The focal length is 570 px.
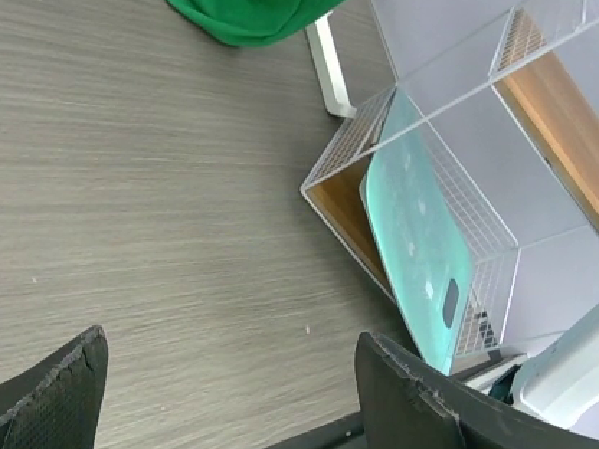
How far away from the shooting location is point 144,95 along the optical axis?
1.807 ft

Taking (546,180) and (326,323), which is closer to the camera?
(326,323)

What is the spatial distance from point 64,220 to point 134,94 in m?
0.161

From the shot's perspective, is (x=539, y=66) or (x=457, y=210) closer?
(x=539, y=66)

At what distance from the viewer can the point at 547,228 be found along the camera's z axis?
85.2cm

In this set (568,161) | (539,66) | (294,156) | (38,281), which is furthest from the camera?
(294,156)

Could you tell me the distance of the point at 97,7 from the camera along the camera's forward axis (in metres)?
0.549

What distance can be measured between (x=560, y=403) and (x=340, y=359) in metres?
0.214

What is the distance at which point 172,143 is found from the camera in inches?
21.77

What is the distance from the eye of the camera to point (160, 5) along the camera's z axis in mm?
613

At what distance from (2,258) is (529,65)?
0.506 metres

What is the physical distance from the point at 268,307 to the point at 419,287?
211 mm

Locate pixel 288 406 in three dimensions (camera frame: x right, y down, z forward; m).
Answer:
(-0.011, 0.176, 0.535)

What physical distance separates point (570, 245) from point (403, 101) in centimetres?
35.4

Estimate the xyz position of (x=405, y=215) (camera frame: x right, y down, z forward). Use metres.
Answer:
(0.122, -0.010, 0.678)

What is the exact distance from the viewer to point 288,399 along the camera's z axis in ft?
1.767

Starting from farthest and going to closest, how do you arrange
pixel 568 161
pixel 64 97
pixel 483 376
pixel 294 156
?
1. pixel 483 376
2. pixel 294 156
3. pixel 568 161
4. pixel 64 97

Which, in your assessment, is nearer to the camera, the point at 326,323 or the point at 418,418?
the point at 418,418

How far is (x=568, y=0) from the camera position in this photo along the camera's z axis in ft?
1.787

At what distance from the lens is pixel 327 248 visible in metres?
0.662

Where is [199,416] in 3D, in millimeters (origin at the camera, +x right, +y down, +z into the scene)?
(-85, 163, 464)

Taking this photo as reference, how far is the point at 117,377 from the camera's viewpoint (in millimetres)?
425

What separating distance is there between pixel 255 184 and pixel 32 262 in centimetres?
26.6
